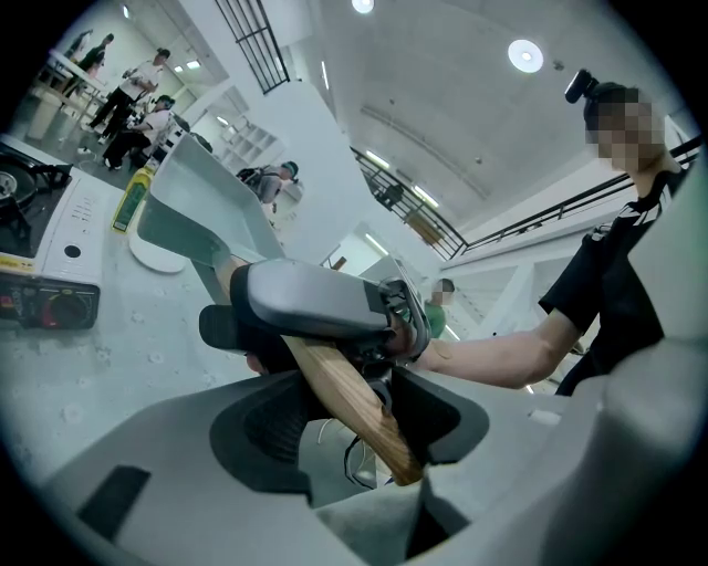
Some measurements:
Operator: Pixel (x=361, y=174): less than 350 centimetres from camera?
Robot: Yes.
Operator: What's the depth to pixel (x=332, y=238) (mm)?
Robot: 2339 millimetres.
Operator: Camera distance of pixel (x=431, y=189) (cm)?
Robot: 571.2 centimetres.
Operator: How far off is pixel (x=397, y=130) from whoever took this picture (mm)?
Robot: 4546 millimetres.
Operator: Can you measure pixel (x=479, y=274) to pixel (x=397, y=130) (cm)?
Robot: 571.9 centimetres.
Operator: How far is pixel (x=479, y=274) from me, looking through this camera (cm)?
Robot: 233.2 centimetres.
